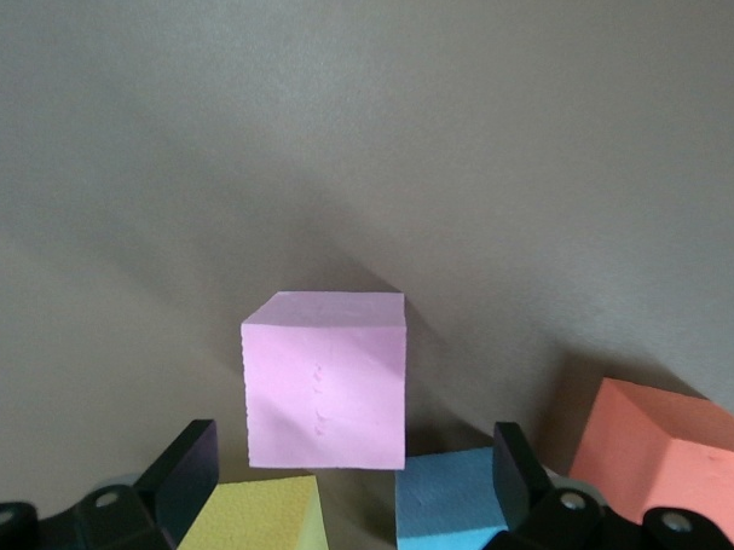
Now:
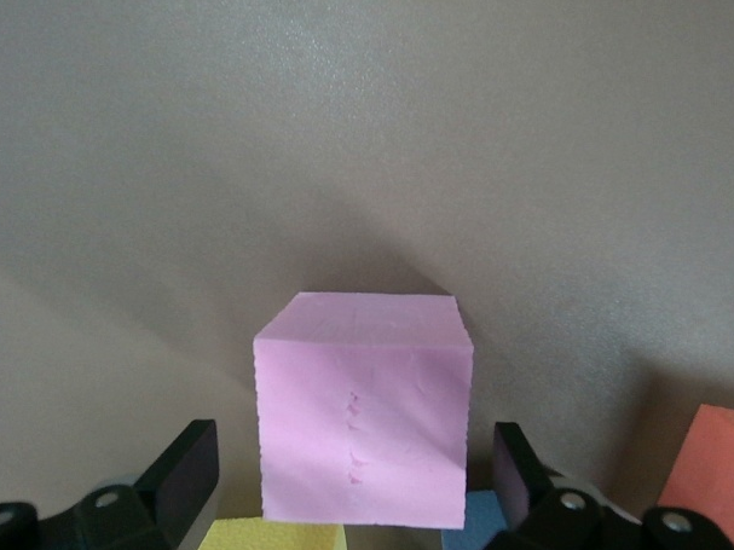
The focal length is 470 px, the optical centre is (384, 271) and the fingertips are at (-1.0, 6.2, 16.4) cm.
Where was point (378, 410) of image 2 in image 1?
[337, 377]
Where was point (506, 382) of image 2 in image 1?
[447, 363]
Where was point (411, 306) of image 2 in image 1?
[367, 301]
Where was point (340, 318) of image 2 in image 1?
[309, 310]
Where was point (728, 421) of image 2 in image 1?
[627, 392]
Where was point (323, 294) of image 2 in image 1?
[297, 292]
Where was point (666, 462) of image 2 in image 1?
[578, 427]
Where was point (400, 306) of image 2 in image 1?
[358, 301]
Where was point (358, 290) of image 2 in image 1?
[326, 289]
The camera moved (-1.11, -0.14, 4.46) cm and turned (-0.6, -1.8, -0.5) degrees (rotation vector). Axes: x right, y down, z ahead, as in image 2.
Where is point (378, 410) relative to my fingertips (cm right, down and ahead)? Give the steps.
Match in image 1: (337, 377)
Lens distortion: small
Without the rotation = (337, 377) rotated by (0.6, 1.8, 0.5) degrees = (351, 371)
Shift in y = 371 - 410 = -39 px
Pixels from centre = 371 - 271 = 100 px
Depth = (focal length * move down - pixels from centre * move ahead) / shift = (470 * (-0.14) - 100 * 4.46) / (-39) = (-65.8 - 446) / (-39) = -511.8 / (-39) = 13.1 cm
Right of the camera = (x - centre x) * depth / focal length = (378 - 384) * 13.1 / 470 = -0.2 cm
Down from the camera = (y - centre y) * depth / focal length = (410 - 271) * 13.1 / 470 = 3.9 cm
Offset = (right, down, depth) - fingertips = (-0.2, 3.9, 13.1) - (-1.0, 6.2, 16.4) = (0.8, -2.3, -3.3) cm
Between the fingers? no
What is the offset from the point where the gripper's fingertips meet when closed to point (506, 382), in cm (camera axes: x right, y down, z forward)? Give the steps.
Match in image 1: (447, 363)
Lens distortion: small
Without the rotation = (447, 363) rotated by (0.6, 1.8, 0.5) degrees = (461, 359)
Shift in x = 461 - 506 = -45 px
Pixels from centre = 461 - 384 = 77 px
Depth = (focal length * move right - pixels from centre * move ahead) / shift = (470 * (-1.11) - 77 * 4.46) / (-45) = (-521.7 - 343.42) / (-45) = -865.12 / (-45) = 19.2 cm
Right of the camera = (x - centre x) * depth / focal length = (506 - 384) * 19.2 / 470 = 5.0 cm
Down from the camera = (y - centre y) * depth / focal length = (382 - 271) * 19.2 / 470 = 4.5 cm
Offset = (right, down, depth) - fingertips = (5.0, 4.5, 19.2) - (-1.0, 6.2, 16.4) = (6.0, -1.7, 2.8) cm
Between the fingers? no
